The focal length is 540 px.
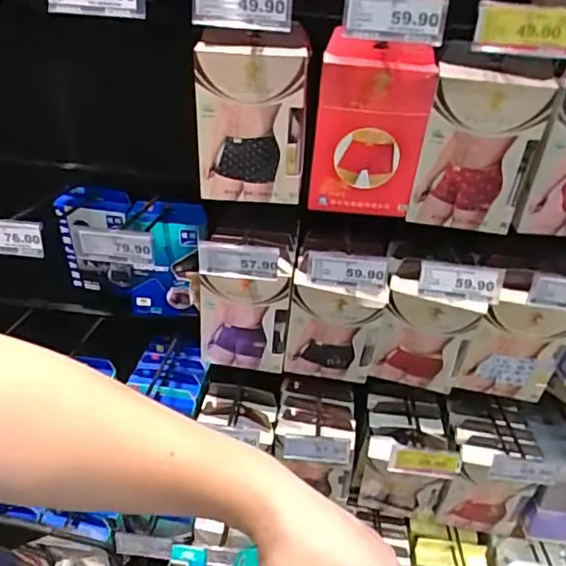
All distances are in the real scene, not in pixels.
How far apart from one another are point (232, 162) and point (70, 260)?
1.404ft

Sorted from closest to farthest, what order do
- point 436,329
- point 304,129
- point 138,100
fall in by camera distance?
point 304,129 < point 436,329 < point 138,100

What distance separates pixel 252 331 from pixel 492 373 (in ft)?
1.198

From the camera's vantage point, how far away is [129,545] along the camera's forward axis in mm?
925

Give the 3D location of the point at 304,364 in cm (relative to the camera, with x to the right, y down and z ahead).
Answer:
(3.3, 12.5, 83.0)

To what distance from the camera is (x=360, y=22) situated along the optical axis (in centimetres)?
53.2

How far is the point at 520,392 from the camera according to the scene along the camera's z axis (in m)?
0.820

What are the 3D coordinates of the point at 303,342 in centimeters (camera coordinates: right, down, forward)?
(3.0, 8.9, 80.3)

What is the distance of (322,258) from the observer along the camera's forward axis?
0.656 m

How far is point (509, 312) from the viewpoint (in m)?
0.740

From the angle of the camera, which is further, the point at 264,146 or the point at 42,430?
the point at 264,146

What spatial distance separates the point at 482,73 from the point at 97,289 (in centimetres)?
73.6

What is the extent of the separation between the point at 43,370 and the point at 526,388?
717mm

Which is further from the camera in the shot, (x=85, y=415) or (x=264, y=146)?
(x=264, y=146)

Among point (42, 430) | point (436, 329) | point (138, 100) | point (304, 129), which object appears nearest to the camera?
point (42, 430)

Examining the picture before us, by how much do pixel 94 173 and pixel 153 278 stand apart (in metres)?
0.204

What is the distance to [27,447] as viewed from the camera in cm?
30.3

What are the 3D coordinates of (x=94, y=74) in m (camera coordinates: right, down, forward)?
(-0.279, -0.309, 0.800)

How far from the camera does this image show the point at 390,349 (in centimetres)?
79.9

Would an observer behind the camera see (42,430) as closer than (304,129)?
Yes

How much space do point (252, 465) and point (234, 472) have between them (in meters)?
0.015

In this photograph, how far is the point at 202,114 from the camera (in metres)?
0.667

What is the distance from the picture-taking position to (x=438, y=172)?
66.4cm
